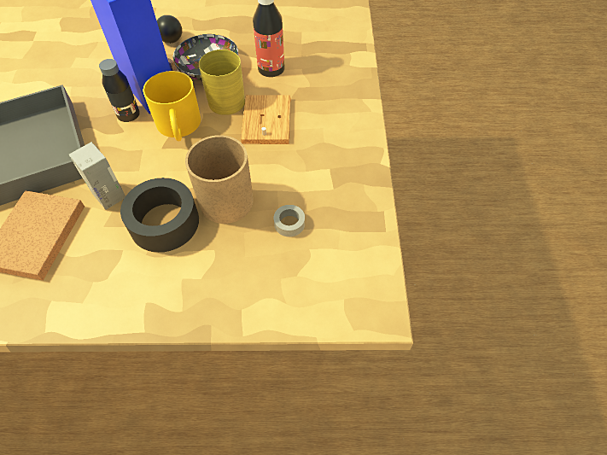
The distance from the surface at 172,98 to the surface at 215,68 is 0.100 metres.
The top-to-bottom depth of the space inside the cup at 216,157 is 0.105 metres.
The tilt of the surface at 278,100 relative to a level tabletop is 0 degrees.
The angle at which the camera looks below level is 57 degrees.
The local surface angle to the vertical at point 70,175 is 0 degrees.
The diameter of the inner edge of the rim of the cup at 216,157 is 0.085 metres.
